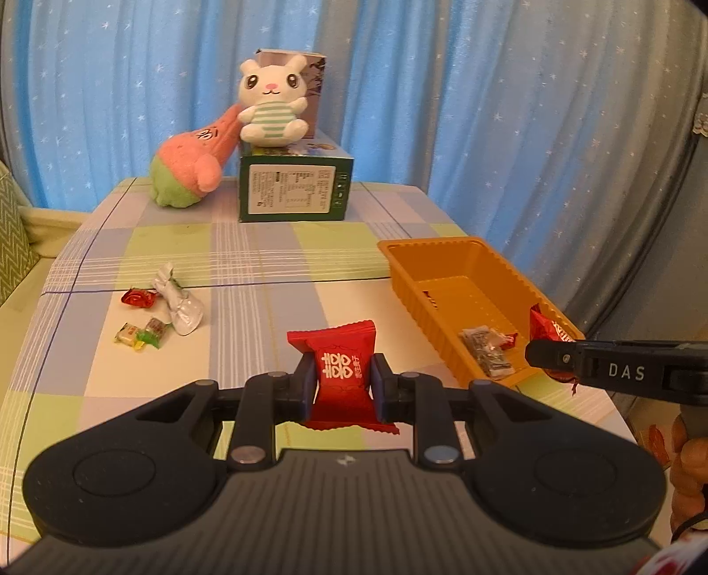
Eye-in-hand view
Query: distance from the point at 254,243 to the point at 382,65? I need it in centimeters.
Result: 62cm
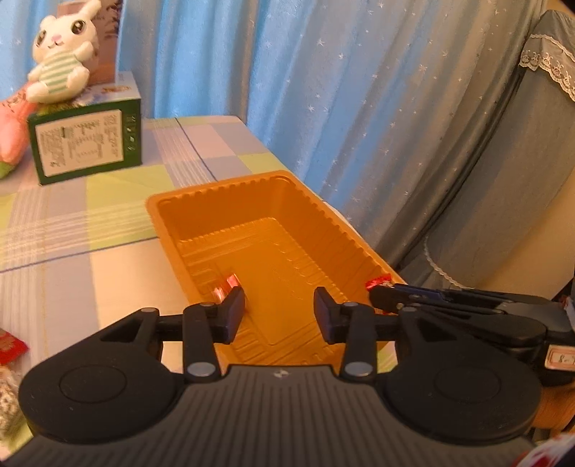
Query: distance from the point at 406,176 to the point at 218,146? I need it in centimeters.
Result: 77cm
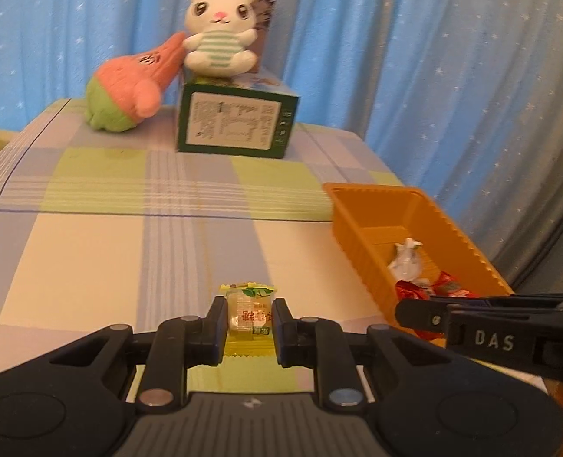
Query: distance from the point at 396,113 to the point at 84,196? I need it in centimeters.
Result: 87cm
